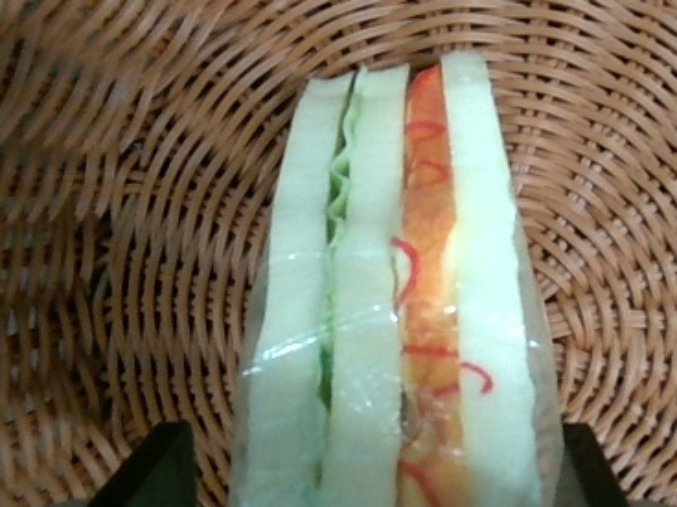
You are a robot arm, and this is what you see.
Locate a sandwich and estimate the distance from the camera (millimeters). Answer in JSON. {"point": [392, 408], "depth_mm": 122}
Looking at this photo, what's the depth of the surface at <506, 2> (millimeters)? Roughly is fine. Answer in JSON. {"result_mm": 185}
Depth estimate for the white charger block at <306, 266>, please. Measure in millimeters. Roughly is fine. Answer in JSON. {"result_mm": null}
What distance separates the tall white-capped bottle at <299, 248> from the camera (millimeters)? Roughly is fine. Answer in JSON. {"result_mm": null}
Let me know the depth of the surface at <219, 395>. Measure in millimeters. Roughly is fine. Answer in JSON. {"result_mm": 207}
